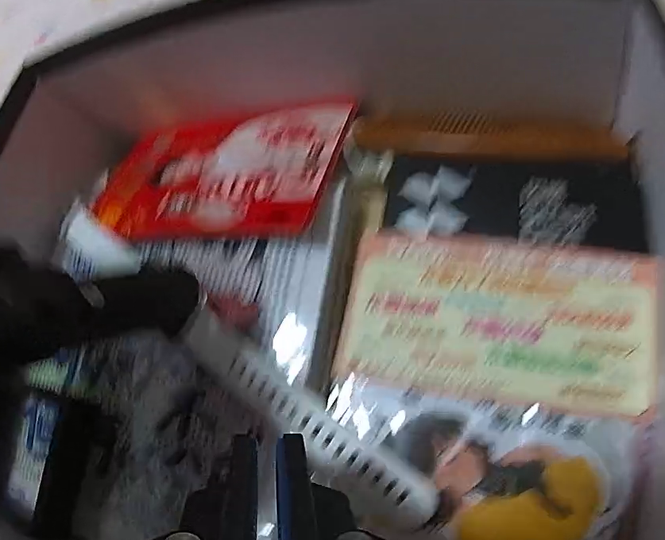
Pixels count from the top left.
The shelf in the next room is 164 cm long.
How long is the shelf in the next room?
164 cm
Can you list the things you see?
Box, red packet, white slotted strip with black end, yellow printed card, black printed item, cartoon-print package
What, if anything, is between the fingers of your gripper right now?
Nothing can clearly be seen held between my gripper's fingers.
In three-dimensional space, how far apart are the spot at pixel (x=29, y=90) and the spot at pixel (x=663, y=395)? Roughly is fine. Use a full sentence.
The straight-line distance between the spot at pixel (x=29, y=90) and the spot at pixel (x=663, y=395) is 32 cm.
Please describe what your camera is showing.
A blurry view into an open box holding colourful printed packets and cards, with a white slotted strip that has a black end lying across them.
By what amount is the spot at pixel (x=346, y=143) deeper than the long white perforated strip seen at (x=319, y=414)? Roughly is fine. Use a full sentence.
The depth offset of the spot at pixel (x=346, y=143) relative to the long white perforated strip seen at (x=319, y=414) is 5 cm.
